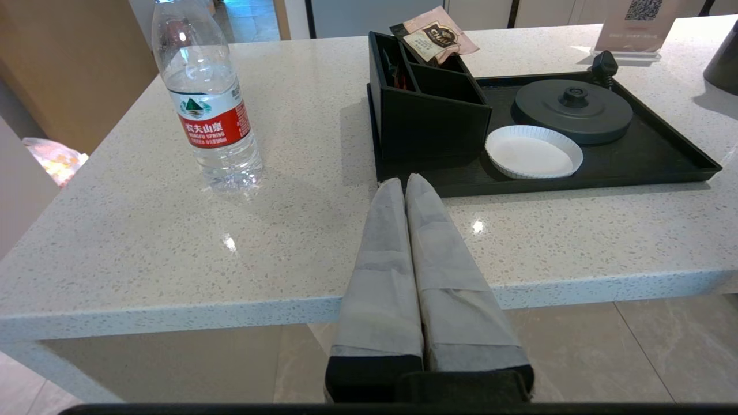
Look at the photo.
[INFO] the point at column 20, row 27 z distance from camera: 162.4 centimetres
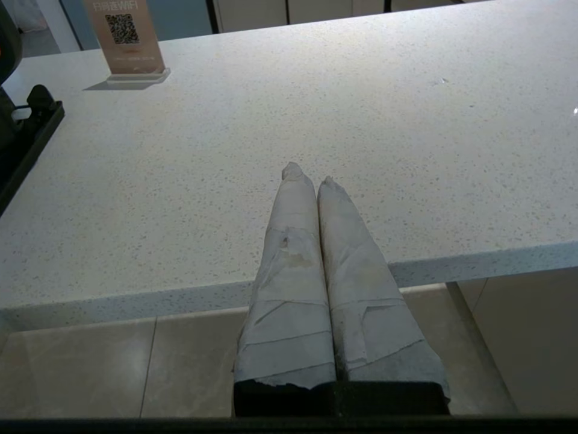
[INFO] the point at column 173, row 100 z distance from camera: 56.1 centimetres
